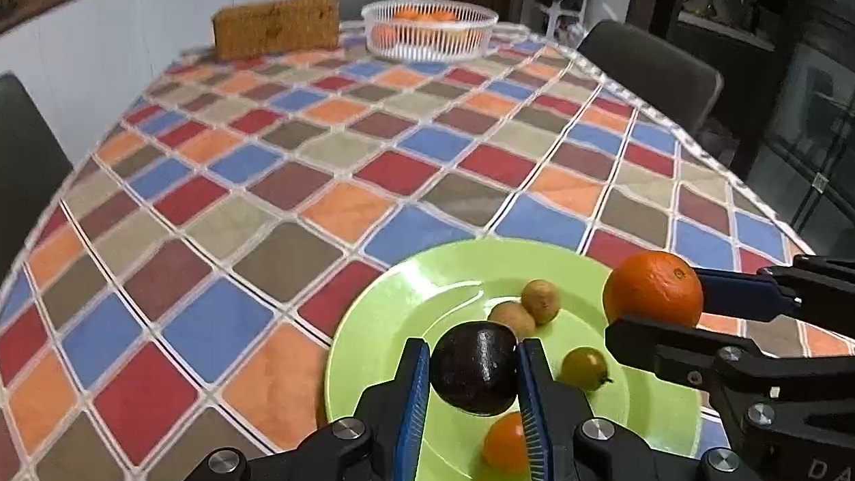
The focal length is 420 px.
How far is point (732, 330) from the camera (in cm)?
28.7
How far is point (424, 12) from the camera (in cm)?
78.4
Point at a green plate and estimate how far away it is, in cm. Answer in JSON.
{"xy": [381, 326], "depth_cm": 24.2}
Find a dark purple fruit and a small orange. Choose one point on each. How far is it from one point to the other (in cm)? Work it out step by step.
Dark purple fruit: at (475, 367), depth: about 11.3 cm
Small orange: at (503, 441), depth: about 18.1 cm
Gap in the image plane: about 6.0 cm
Depth gap = 18.1 - 11.3 = 6.8 cm
Distance = sqrt(gap in the image plane^2 + depth gap^2) = sqrt(6.0^2 + 6.8^2) = 9.1 cm
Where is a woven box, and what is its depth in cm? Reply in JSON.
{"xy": [276, 27], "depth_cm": 65.3}
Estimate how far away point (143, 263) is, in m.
0.270
